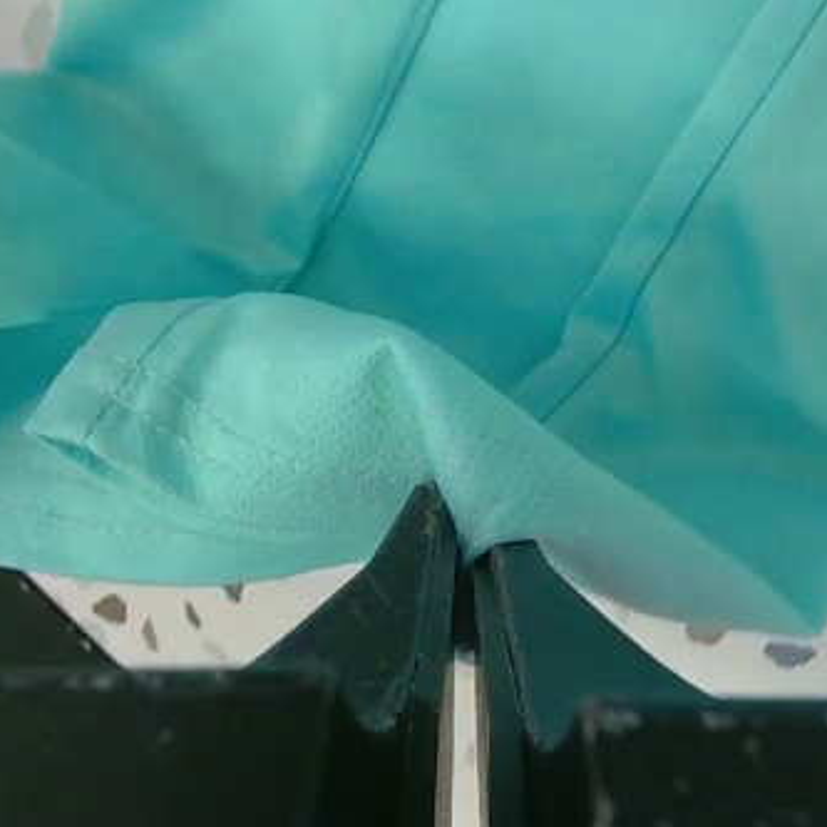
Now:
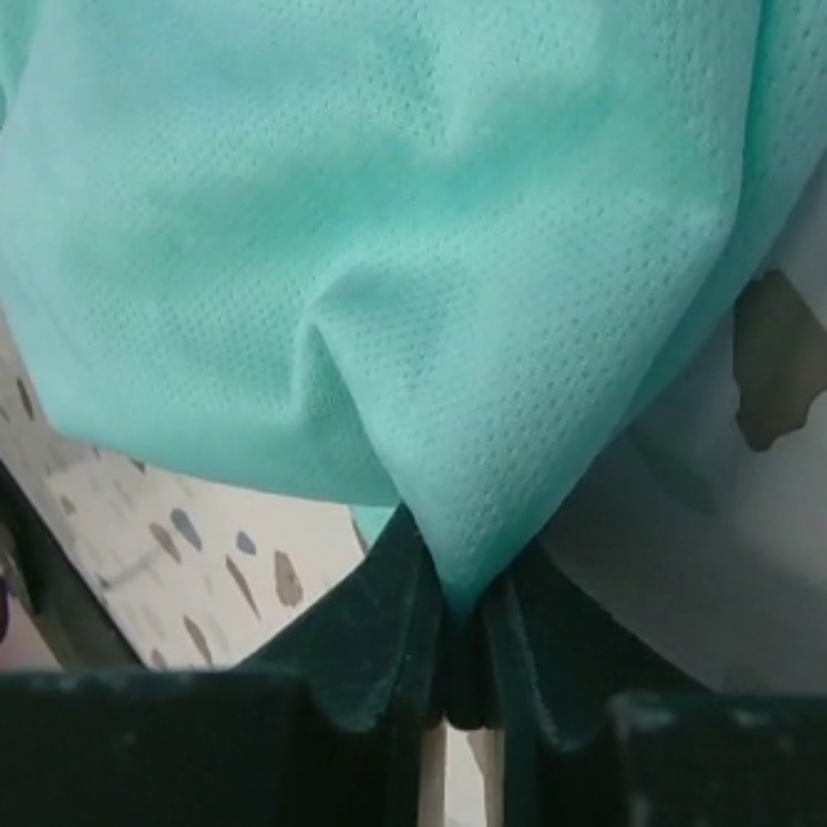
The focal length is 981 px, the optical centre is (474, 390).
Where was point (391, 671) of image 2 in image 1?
on the gripper
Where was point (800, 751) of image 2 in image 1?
on the gripper
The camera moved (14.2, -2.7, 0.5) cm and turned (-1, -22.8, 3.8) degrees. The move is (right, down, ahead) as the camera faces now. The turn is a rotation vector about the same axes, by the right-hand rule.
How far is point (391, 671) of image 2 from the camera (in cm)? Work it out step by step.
Same point in image 1: it moves with the camera, so can't triangulate
Depth ≈ 7.9 cm
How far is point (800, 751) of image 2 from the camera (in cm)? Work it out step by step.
Same point in image 1: it moves with the camera, so can't triangulate
Depth ≈ 3.2 cm
